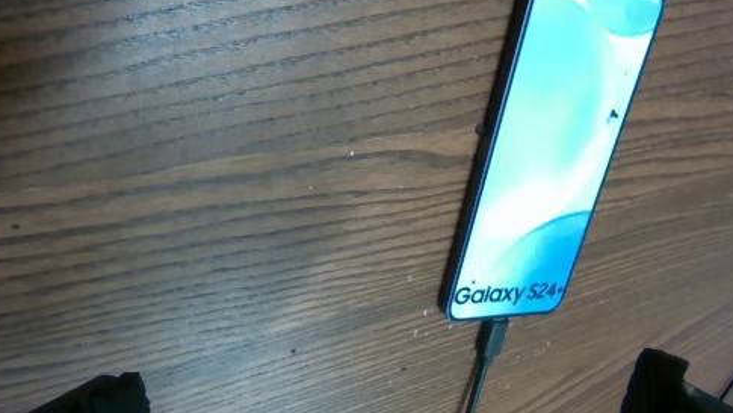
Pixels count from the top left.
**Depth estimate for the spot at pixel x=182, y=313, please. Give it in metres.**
0.170 metres.

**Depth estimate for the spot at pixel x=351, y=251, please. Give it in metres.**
0.193 metres.

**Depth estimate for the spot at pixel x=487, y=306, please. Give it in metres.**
0.229 metres.

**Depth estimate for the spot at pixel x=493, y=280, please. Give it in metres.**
0.224 metres.

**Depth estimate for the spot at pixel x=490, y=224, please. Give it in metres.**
0.212 metres.

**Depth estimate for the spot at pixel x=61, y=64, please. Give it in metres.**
0.131 metres.

